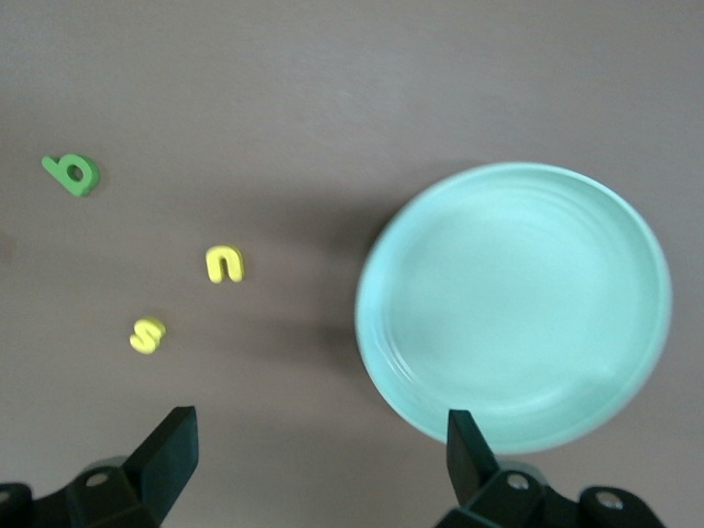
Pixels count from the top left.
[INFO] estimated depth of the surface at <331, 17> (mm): 260
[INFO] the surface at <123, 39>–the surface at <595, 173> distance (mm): 315
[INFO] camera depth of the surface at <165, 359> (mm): 322
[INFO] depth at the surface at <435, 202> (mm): 268
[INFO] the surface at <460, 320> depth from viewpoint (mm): 300
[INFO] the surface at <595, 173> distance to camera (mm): 275
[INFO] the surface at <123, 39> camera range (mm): 268
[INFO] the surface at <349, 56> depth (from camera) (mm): 265
